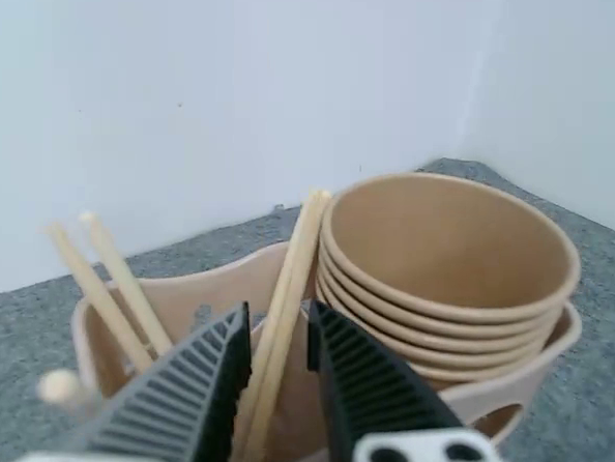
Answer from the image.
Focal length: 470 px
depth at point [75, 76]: 38.5 cm
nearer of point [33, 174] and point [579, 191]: Point [33, 174]
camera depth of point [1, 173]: 39.0 cm
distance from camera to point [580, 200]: 63.5 cm
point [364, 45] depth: 54.9 cm
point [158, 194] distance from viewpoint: 48.5 cm
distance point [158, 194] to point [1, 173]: 14.1 cm
